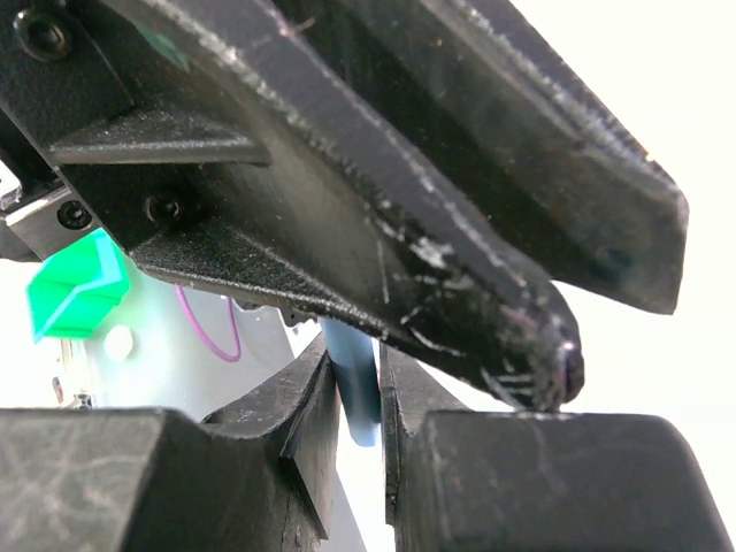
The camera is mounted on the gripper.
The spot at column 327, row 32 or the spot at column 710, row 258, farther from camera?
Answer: The spot at column 710, row 258.
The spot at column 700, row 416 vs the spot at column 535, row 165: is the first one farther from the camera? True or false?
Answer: True.
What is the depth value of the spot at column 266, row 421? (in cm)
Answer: 7.1cm.
